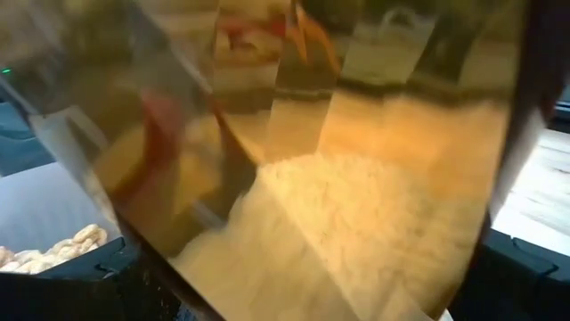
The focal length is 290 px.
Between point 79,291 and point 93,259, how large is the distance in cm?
1.2

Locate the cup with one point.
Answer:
(303,152)

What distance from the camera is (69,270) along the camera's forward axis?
59 millimetres

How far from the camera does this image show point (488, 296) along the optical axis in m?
0.072

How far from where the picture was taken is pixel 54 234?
19.6cm

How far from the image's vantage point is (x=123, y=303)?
0.065 metres

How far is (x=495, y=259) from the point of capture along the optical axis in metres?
0.067

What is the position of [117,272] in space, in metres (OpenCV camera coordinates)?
(-0.036, 0.024, 0.062)

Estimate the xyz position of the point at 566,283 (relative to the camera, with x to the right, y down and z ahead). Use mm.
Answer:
(55, 23, 55)

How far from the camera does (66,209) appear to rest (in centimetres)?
20.2

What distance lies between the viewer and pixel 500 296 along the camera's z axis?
68 mm

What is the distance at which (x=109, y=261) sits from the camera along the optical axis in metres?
0.063
